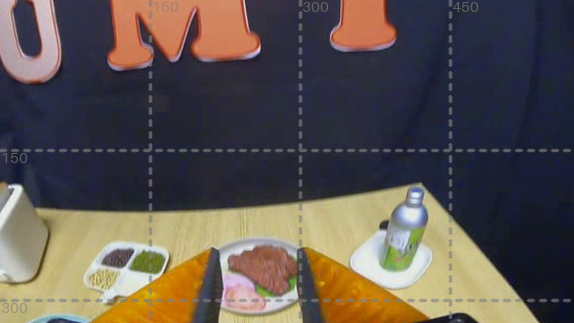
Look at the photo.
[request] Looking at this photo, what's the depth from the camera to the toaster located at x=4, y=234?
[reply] 434 millimeters
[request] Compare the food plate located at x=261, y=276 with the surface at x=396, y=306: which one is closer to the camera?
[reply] the surface at x=396, y=306
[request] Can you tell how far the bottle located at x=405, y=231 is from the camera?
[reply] 476 millimeters
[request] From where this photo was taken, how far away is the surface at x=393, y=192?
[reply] 792 millimeters
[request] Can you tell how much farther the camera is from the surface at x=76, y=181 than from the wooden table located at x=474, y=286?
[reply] 394 millimeters
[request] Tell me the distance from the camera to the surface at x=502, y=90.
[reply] 726 millimeters
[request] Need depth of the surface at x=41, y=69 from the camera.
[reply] 655 millimeters
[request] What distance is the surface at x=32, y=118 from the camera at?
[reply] 737 millimeters
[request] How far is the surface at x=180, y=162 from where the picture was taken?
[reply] 820 millimeters
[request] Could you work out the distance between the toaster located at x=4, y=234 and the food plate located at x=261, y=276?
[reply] 483 millimeters
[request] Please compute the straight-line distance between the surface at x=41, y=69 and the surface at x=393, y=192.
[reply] 973 millimeters
